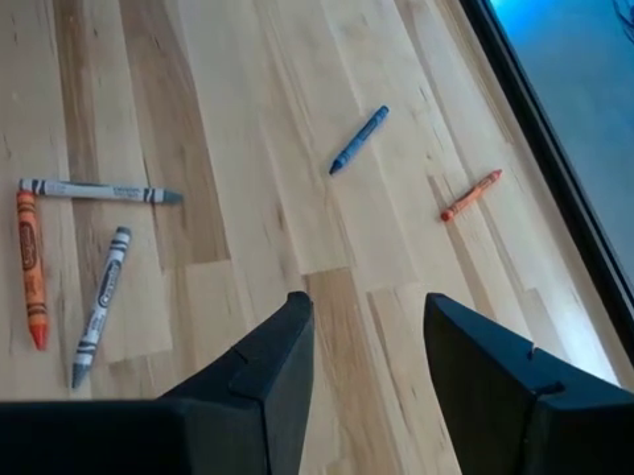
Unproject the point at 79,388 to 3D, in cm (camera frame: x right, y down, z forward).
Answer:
(-12.6, 8.1, 23.2)

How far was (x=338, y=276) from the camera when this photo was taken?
1.002 ft

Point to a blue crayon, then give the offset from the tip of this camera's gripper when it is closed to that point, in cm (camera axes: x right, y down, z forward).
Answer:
[358,140], offset (1.9, -9.9, 24.4)

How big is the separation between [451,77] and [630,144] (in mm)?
2231

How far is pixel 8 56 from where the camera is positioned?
0.29m

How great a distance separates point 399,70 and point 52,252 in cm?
32.8

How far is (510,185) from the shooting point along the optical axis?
0.40 m

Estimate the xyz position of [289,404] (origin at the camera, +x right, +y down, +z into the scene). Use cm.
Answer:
(-0.4, 2.8, 7.1)

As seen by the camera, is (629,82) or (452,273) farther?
(629,82)

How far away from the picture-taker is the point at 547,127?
0.43 meters

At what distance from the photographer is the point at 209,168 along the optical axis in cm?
30.6

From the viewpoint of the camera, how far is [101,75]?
1.008 feet

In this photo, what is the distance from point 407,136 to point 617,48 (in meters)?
2.83

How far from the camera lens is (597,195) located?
184.3 cm

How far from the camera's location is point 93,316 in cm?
24.2

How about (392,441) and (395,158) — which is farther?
(395,158)

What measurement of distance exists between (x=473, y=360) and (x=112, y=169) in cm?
27.2

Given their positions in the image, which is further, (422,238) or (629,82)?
(629,82)
